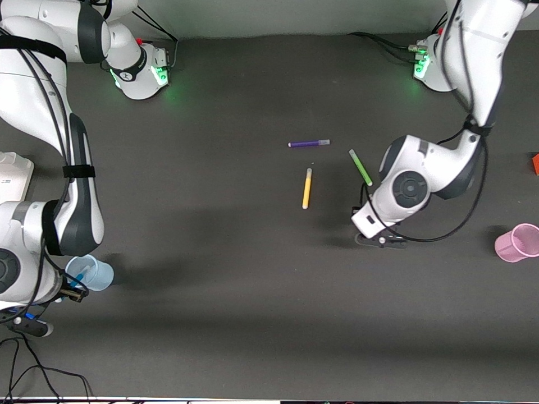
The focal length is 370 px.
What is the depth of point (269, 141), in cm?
119.3
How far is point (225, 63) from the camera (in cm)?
130.3
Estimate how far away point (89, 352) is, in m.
0.983
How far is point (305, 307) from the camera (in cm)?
100.5
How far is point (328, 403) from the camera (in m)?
0.923
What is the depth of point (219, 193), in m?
1.134
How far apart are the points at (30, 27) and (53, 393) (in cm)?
88.3
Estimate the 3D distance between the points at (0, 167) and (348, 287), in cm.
113.0
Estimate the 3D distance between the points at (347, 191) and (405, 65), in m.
0.514
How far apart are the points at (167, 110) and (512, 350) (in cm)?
124.3
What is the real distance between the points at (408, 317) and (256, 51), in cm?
100.4
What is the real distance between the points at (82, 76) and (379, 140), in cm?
107.0
